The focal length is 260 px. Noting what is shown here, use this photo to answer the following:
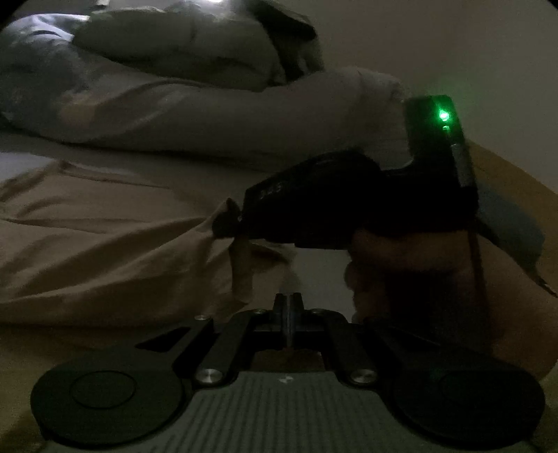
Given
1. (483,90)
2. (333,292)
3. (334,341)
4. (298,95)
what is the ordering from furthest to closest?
(483,90) → (298,95) → (333,292) → (334,341)

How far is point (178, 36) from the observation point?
41.5 centimetres

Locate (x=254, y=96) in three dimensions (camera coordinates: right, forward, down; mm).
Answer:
(-68, 467, -280)

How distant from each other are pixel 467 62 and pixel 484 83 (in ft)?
0.546

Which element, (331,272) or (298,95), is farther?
(298,95)

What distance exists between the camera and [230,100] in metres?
0.442

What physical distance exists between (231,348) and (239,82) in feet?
1.870

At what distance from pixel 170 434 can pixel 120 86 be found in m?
0.527

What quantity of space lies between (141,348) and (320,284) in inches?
9.53

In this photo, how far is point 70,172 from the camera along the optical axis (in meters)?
0.258

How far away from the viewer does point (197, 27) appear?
16.52 inches

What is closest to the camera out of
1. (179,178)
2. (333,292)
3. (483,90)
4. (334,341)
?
(334,341)

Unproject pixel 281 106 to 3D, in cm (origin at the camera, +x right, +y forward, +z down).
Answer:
(-1.4, 49.5, -26.7)

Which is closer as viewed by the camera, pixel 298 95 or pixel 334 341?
pixel 334 341

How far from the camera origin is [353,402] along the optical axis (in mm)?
49

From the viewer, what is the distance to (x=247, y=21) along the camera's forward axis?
16.25 inches

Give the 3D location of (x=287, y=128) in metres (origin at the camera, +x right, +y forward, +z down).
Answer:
(-0.002, 0.518, -0.227)

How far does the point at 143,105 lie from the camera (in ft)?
1.220

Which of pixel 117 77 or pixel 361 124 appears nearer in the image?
pixel 117 77

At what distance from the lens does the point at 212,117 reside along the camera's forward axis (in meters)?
0.432

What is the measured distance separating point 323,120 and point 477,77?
0.973 meters

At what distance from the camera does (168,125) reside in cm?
40.1

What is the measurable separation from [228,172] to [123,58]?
38.1 cm
